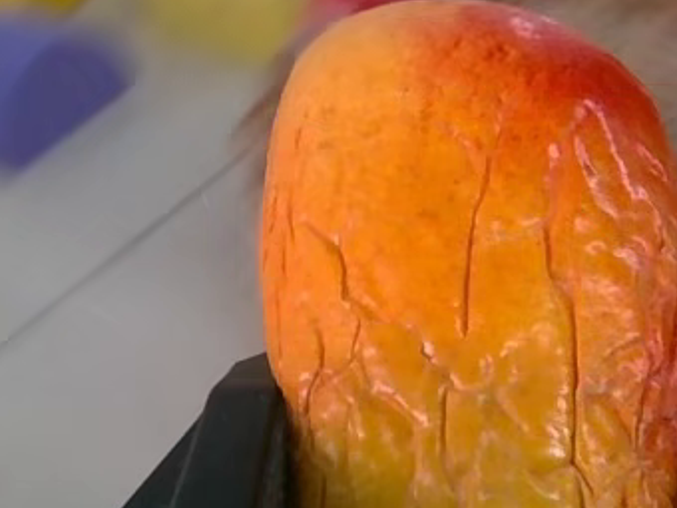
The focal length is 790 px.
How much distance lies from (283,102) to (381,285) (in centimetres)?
2.8

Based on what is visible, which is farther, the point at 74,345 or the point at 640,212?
the point at 74,345

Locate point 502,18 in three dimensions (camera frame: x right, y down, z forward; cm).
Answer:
(1.7, -2.5, 8.4)

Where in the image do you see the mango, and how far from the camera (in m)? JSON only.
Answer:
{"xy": [482, 367], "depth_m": 0.067}

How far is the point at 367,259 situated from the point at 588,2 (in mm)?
282

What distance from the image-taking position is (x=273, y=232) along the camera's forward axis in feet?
0.270

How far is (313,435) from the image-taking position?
72 mm

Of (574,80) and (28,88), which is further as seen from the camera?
(28,88)

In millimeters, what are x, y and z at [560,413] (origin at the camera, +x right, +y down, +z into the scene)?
(19, 14, 65)

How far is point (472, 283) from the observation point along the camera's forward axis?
0.069 metres

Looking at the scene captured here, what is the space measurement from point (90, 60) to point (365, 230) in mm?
365

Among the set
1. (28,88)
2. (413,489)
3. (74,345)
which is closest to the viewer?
(413,489)

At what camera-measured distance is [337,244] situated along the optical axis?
0.244 ft

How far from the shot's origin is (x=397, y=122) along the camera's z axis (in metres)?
0.077

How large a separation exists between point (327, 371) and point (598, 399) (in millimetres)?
24

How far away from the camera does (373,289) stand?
72 millimetres

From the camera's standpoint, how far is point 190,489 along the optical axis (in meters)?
0.064

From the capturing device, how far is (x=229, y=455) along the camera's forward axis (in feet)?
0.222
